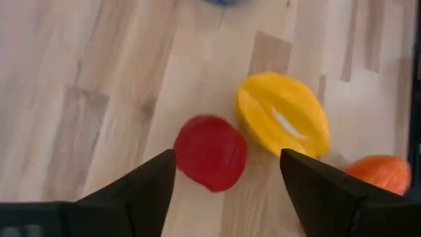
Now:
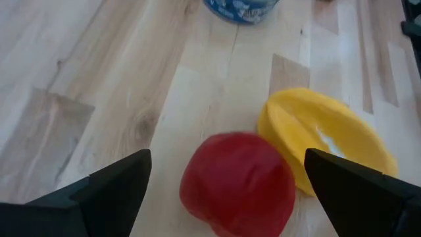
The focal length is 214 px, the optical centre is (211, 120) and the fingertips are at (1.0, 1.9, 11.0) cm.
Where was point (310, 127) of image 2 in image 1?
[268, 109]
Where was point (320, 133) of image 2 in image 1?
[275, 114]
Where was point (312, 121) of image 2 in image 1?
[271, 105]
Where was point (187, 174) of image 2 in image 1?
[174, 148]
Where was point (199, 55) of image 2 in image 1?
[187, 41]
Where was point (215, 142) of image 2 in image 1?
[193, 124]
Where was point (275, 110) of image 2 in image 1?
[243, 95]
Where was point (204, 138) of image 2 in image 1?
[187, 118]
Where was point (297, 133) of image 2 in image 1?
[258, 114]
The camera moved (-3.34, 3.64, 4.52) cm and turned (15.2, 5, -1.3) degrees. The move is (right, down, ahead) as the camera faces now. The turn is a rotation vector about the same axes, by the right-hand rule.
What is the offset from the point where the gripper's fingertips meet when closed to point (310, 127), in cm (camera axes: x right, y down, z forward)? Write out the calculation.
Match in image 1: (268, 109)
Lens distortion: small
Without the rotation = (268, 109) rotated by (-15.2, -5, 1.3) degrees = (249, 167)
Shift in x = 249 - 310 = -61 px
Pixels from centre = 249 - 211 = 38 px
Depth = (focal length * move right - pixels from centre * move ahead) / shift = (214 * (-3.34) - 38 * 4.52) / (-61) = (-714.76 - 171.76) / (-61) = -886.52 / (-61) = 14.5 cm
Right of the camera = (x - centre x) * depth / focal length = (310 - 211) * 14.5 / 214 = 6.7 cm
Down from the camera = (y - centre y) * depth / focal length = (127 - 120) * 14.5 / 214 = 0.5 cm
Offset = (right, down, depth) - fingertips = (6.7, 0.5, 14.5) - (1.0, 1.9, 11.0) = (5.7, -1.4, 3.5) cm
Would closing now pinch that exact spot? no
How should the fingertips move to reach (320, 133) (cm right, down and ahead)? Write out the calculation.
Match in image 1: (275, 114)
Lens distortion: small
Without the rotation = (275, 114) rotated by (-15.2, -5, 1.3) degrees = (256, 173)
Shift in x = 256 - 320 = -64 px
Pixels from centre = 256 - 211 = 45 px
Depth = (focal length * move right - pixels from centre * move ahead) / shift = (214 * (-3.34) - 45 * 4.52) / (-64) = (-714.76 - 203.4) / (-64) = -918.16 / (-64) = 14.3 cm
Right of the camera = (x - centre x) * depth / focal length = (320 - 211) * 14.3 / 214 = 7.3 cm
Down from the camera = (y - centre y) * depth / focal length = (133 - 120) * 14.3 / 214 = 0.9 cm
Offset = (right, down, depth) - fingertips = (7.3, 0.9, 14.3) - (1.0, 1.9, 11.0) = (6.3, -1.0, 3.3) cm
Would closing now pinch that exact spot? no
